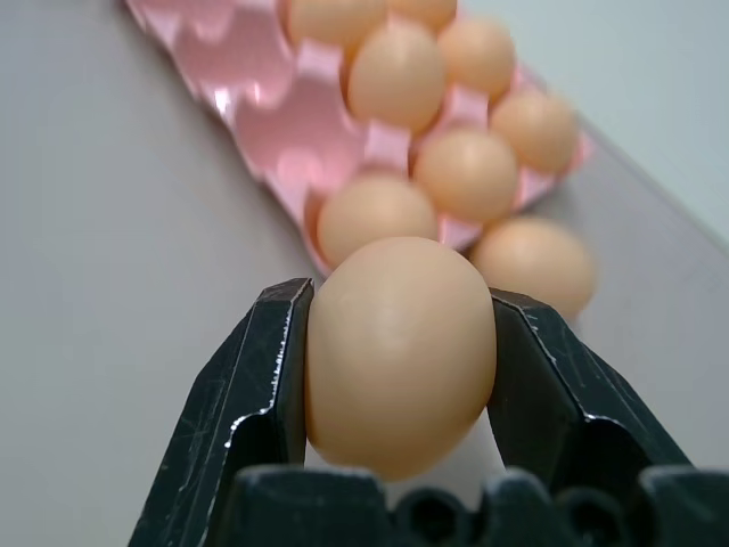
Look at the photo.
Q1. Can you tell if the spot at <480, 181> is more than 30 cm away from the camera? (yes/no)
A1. no

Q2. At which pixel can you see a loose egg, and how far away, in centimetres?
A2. <400, 354>, 8 cm

